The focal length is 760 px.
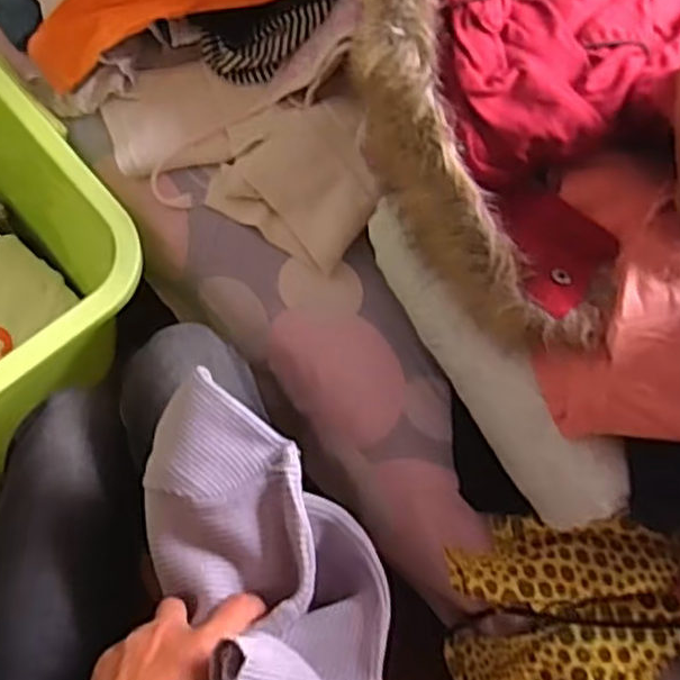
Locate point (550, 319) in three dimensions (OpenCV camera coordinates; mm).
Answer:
(130, -17, 523)

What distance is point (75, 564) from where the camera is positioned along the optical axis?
54.8cm

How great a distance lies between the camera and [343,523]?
0.50 metres

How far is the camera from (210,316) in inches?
27.16

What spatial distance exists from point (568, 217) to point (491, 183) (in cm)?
5.6

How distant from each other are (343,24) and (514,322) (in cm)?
26.9

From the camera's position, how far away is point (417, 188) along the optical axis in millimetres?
556

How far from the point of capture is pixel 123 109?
27.23 inches

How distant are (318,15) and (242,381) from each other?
33.5 centimetres

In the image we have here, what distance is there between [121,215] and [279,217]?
142mm

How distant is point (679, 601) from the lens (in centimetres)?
59.4

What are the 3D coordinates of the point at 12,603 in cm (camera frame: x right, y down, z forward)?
(-23.4, 18.4, 53.4)

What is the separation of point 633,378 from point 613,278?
67mm

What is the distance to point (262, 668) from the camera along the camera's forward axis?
1.328 feet

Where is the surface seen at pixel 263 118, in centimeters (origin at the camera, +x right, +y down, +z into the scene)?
(-7.2, -20.4, 67.3)

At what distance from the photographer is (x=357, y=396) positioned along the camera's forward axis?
25.75 inches

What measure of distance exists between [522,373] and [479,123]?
0.571 feet

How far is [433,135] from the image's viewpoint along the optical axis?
53.8cm
